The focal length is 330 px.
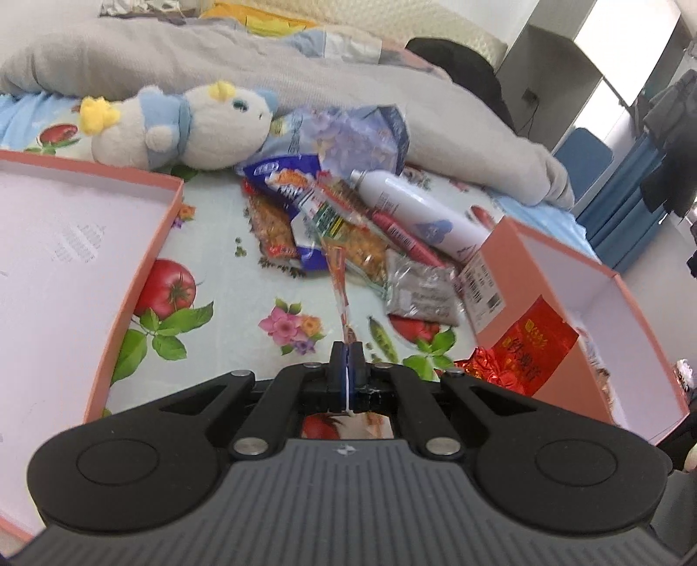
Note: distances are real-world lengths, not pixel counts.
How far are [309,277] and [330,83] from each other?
1.496 ft

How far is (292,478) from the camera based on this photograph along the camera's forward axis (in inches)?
1.99

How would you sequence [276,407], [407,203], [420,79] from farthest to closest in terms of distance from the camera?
[420,79], [407,203], [276,407]

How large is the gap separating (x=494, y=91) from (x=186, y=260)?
1259 millimetres

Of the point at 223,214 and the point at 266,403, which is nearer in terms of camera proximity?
the point at 266,403

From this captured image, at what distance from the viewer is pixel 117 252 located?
249mm

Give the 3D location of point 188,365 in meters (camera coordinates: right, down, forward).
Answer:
(-0.118, 0.068, 0.216)

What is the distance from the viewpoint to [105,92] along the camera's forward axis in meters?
0.386

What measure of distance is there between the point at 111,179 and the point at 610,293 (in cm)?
77.8

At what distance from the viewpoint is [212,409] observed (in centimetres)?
7.2

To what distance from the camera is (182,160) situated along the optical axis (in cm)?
33.6

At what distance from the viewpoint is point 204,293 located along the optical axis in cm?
26.6

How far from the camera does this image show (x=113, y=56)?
1.159ft

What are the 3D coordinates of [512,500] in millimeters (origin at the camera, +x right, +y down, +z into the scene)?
(28, 39, 41)

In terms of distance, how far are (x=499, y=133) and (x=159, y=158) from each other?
2.852 feet

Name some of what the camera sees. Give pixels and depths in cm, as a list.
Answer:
- plush toy [187,126]: 30.8 cm
- flowered sheet [244,304]: 27.7 cm
- white bottle [417,209]: 42.8 cm

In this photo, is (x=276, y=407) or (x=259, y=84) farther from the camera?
(x=259, y=84)

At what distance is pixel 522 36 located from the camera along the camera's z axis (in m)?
1.469
